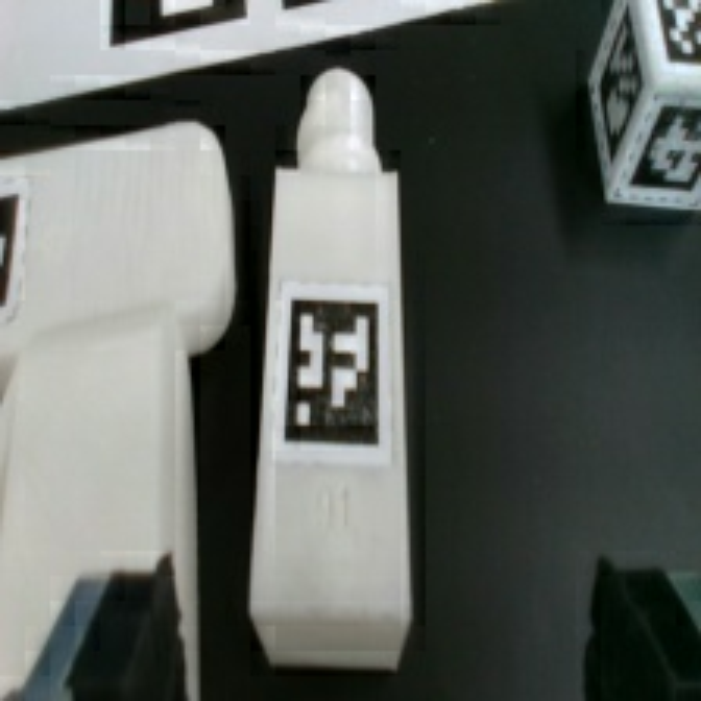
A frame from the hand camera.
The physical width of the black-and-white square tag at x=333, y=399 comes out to 2.2 cm.
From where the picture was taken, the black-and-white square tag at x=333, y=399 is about 10.1 cm away.
